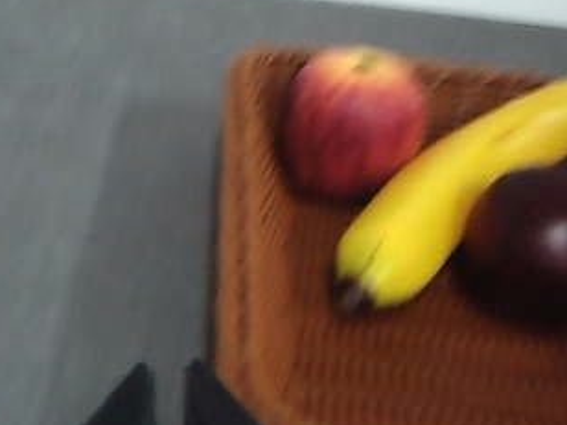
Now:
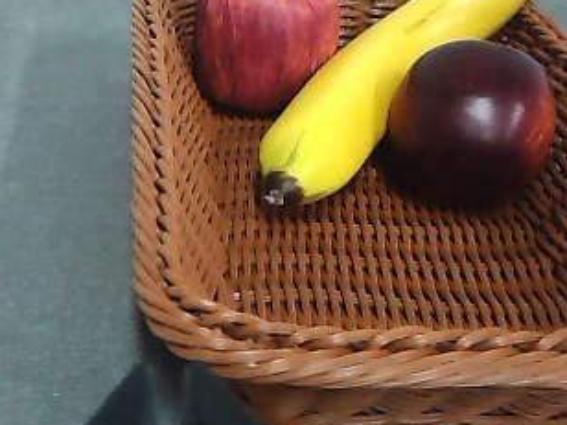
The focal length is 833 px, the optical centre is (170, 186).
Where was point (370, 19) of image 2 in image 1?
[456, 122]
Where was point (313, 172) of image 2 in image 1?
[387, 281]
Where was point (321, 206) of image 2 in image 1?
[392, 310]
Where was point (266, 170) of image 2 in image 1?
[340, 273]
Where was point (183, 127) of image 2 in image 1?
[266, 217]
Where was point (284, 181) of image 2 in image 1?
[358, 289]
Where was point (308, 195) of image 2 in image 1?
[380, 303]
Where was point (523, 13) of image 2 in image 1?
out of view
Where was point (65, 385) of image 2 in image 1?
out of view
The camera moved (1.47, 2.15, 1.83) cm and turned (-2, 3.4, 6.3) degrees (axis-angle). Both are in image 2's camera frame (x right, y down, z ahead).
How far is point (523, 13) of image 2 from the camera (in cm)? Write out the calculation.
In image 1: out of view, so can't triangulate
Depth ≈ 39.6 cm
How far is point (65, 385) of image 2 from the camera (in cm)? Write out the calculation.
In image 1: out of view, so can't triangulate
Depth ≈ 27.0 cm
